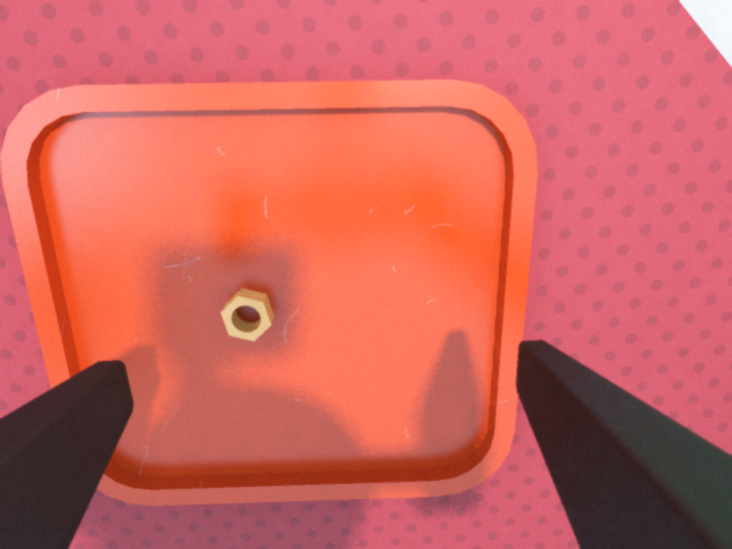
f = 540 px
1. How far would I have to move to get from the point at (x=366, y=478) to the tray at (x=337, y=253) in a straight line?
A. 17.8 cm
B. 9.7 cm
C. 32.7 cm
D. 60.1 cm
B.
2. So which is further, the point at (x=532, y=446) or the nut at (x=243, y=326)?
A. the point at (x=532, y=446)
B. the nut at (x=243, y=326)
A.
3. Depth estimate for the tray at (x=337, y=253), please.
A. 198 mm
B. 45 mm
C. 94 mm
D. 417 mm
A.
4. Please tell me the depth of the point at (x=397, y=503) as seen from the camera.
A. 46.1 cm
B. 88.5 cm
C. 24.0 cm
C.
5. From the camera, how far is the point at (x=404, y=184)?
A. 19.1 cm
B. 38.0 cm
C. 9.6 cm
A.
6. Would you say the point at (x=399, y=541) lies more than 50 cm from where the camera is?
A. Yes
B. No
B.
